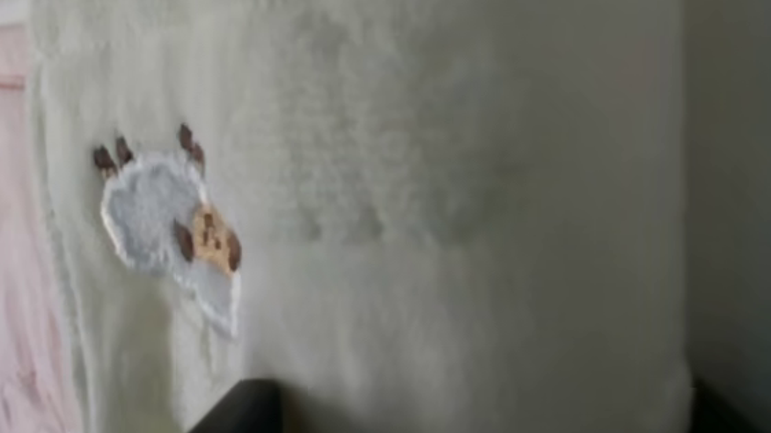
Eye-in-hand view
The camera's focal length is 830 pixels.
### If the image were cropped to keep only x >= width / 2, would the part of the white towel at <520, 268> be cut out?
no

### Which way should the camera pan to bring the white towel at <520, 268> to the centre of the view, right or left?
right

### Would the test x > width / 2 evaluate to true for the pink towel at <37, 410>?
no

